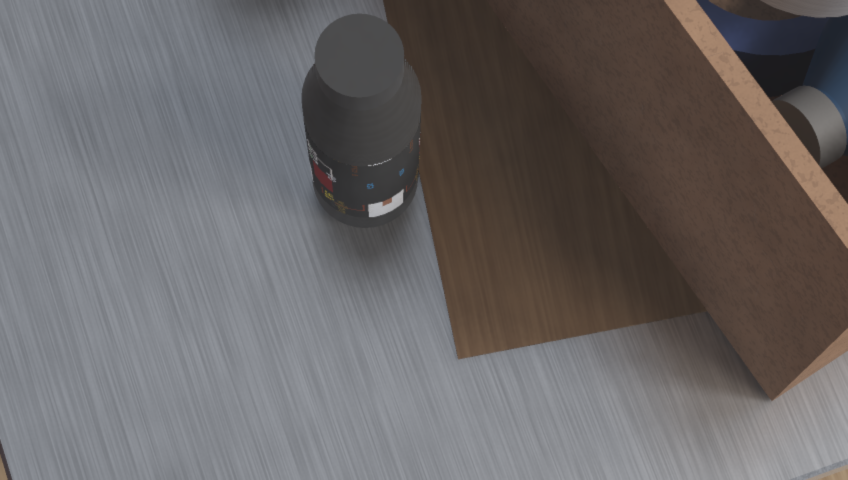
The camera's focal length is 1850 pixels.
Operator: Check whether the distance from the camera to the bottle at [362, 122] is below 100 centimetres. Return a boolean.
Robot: True
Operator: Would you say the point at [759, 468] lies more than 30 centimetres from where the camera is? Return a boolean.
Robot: True
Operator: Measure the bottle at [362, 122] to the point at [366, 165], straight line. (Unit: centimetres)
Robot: 3.1 centimetres.
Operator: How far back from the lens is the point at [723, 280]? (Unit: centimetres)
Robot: 69.3 centimetres.
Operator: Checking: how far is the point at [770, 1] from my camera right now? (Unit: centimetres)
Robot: 66.0 centimetres.
